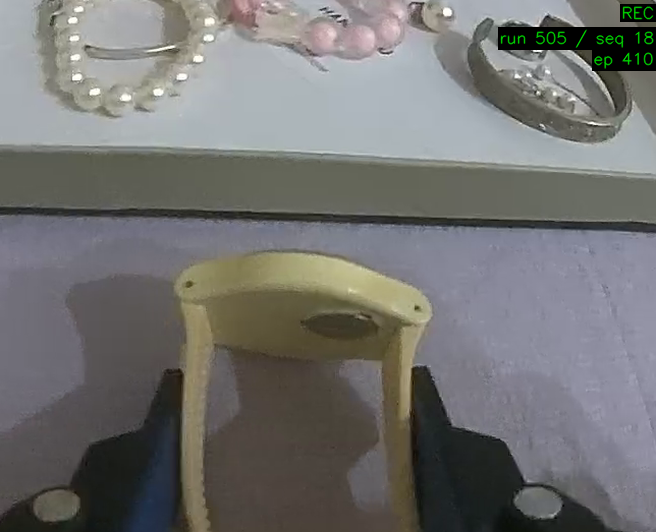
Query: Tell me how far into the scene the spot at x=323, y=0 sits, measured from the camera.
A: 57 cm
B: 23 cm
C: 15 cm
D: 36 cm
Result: B
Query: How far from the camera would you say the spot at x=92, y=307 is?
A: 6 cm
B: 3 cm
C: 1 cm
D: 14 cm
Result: D
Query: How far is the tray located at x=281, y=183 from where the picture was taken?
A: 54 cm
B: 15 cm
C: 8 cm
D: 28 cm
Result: B
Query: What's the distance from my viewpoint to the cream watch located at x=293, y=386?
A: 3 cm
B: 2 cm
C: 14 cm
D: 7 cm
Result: C
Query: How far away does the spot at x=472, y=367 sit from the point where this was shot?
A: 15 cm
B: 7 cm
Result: A
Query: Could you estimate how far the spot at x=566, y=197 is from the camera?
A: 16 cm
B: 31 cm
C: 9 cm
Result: A
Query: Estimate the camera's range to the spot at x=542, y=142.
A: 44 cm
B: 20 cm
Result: B
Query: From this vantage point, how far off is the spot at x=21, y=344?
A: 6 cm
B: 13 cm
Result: B
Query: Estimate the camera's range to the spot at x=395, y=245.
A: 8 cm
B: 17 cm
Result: B
